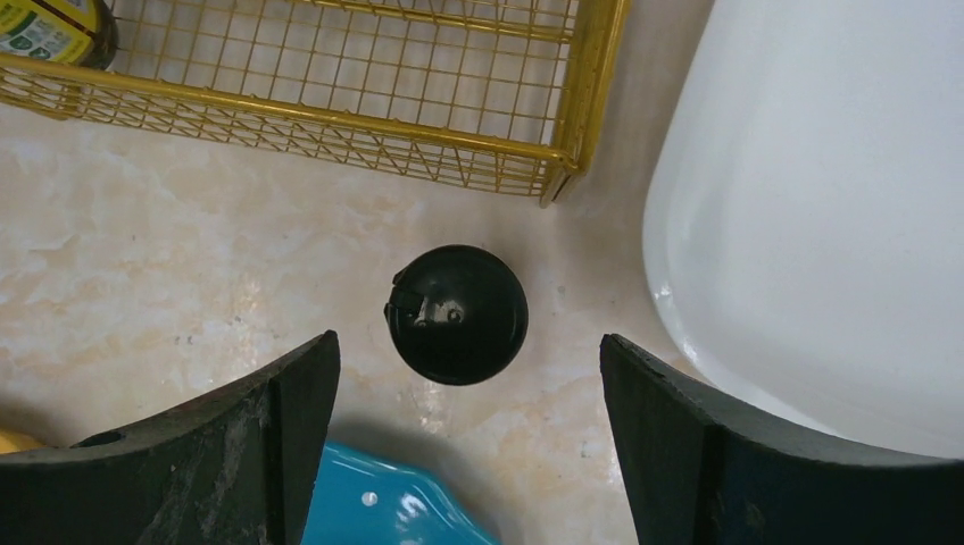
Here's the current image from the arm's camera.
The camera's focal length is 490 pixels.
What lateral offset separates the yellow-capped bottle from the gripper's fingertips? -> Left: 15.5 cm.
How far does the camera sit from the yellow-capped bottle? -> 18.4 cm.
